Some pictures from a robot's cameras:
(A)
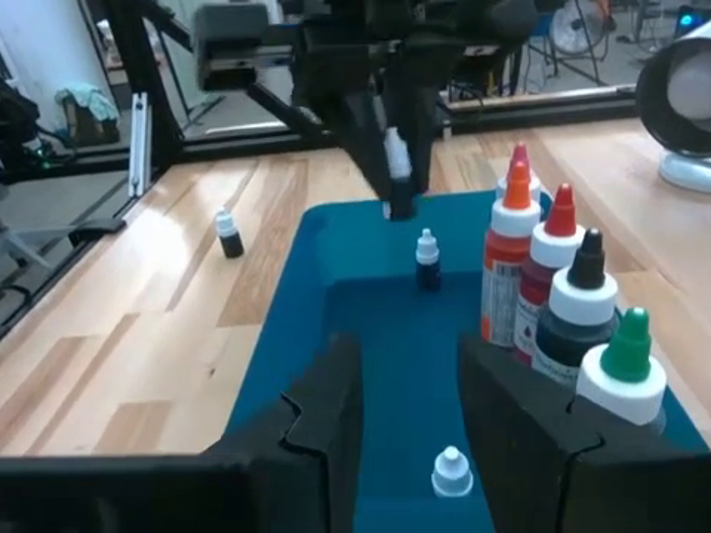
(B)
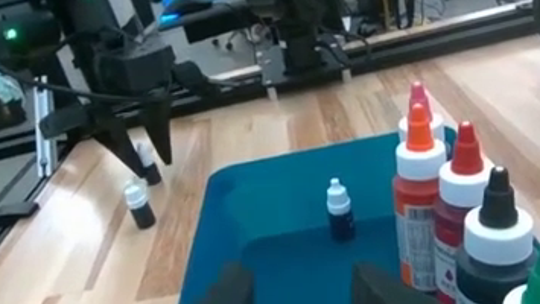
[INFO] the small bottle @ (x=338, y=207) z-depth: 37.3 cm
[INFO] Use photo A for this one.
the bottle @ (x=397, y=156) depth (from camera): 25.9 cm
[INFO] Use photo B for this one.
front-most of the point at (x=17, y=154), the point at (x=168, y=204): the point at (x=168, y=204)
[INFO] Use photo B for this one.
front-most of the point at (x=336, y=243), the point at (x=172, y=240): the point at (x=336, y=243)
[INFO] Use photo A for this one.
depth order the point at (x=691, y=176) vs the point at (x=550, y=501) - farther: the point at (x=691, y=176)
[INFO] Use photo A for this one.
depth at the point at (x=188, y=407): 31.1 cm
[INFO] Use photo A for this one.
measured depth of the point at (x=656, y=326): 31.8 cm
